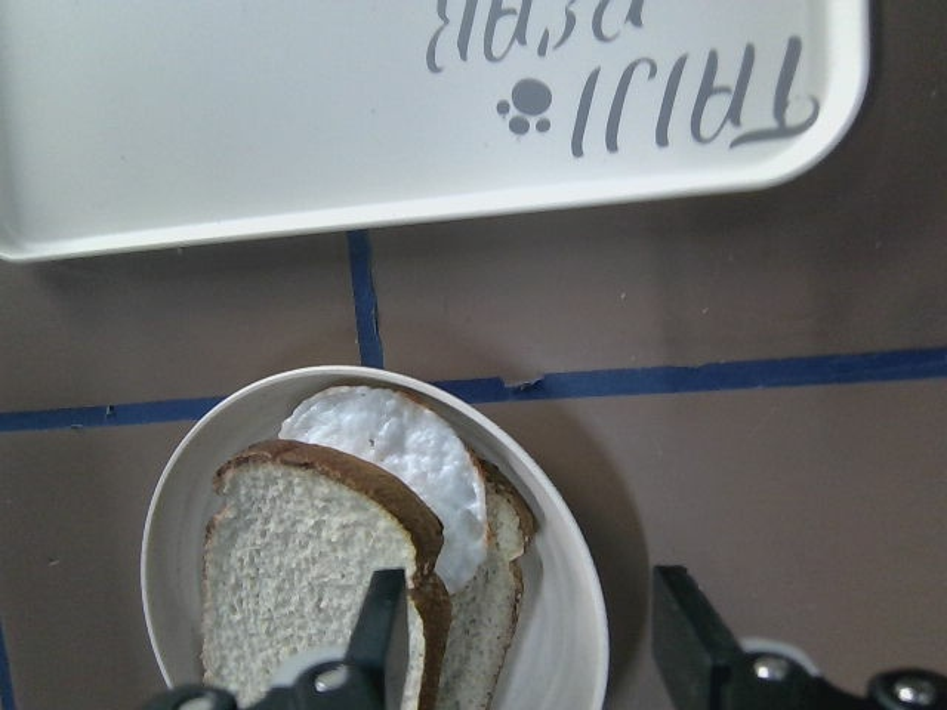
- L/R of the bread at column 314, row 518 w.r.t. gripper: Left
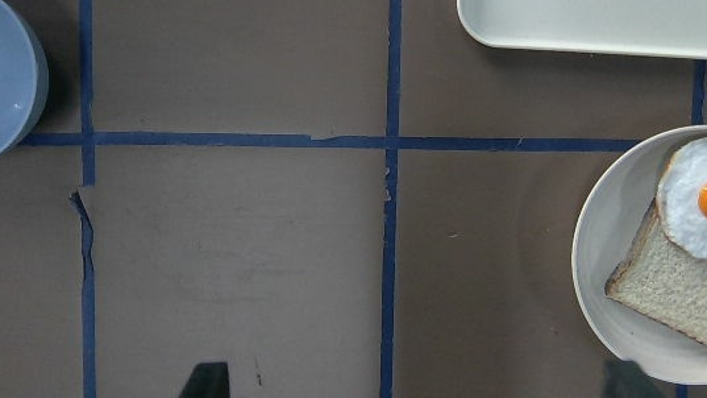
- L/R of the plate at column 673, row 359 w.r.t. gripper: Right
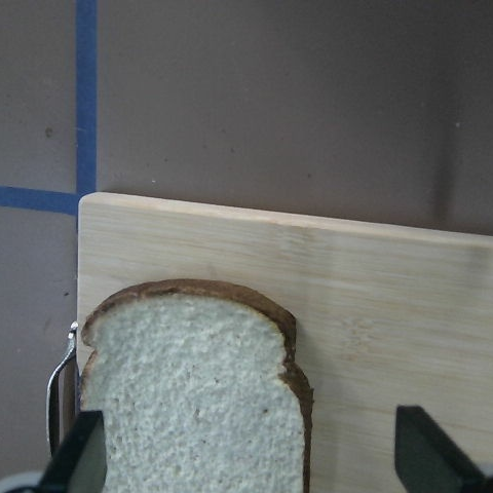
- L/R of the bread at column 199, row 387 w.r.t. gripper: Left
